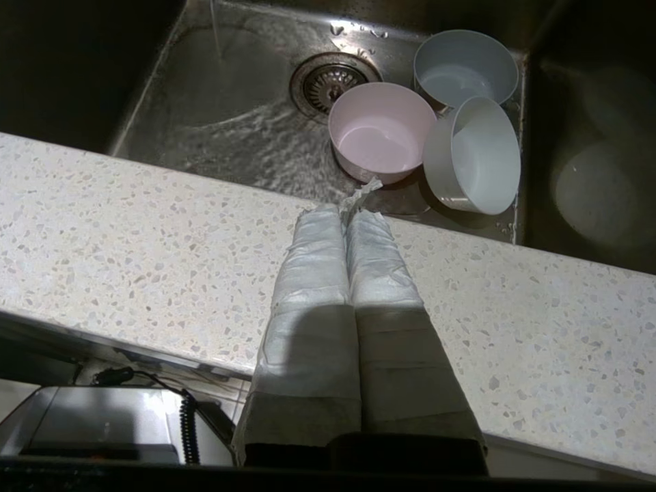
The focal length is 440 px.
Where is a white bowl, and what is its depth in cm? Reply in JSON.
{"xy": [383, 118], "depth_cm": 50.5}
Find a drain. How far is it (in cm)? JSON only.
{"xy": [331, 72], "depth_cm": 55.6}
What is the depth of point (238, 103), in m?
0.544
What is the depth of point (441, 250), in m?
0.226
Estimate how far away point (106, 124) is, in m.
0.497
